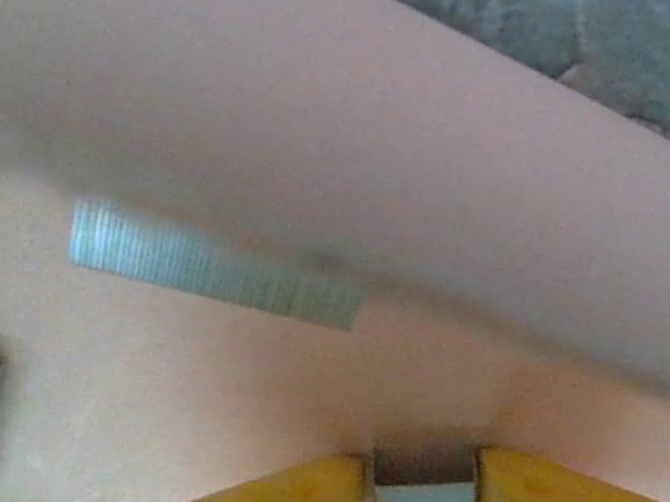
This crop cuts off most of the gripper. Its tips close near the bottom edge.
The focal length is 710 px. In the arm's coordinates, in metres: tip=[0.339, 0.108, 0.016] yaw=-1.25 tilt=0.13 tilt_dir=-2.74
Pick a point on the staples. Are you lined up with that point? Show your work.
Staples: pixel (217, 262)
Where the gripper would land: (423, 481)
Gap right in the picture ~ -0.019 m
Gap up in the picture ~ 0.041 m
Picture right, in the arm's axes = (cos(yaw), sin(yaw)) = (cos(-1.25), sin(-1.25)) = (0.315, -0.949)
Picture up, in the arm's axes = (-sin(yaw), cos(yaw)) = (0.949, 0.315)
Move = gap right * picture right + gap up * picture up = -0.019 * (0.315, -0.949) + 0.041 * (0.949, 0.315) = (0.033, 0.031) m
New position = tip + move = (0.339, 0.108) + (0.033, 0.031) = (0.372, 0.139) m
Length of the move = sqrt(0.033**2 + 0.031**2) = 0.045 m
Lined up (within 0.02 m)? 0.045 >= 0.02, so no
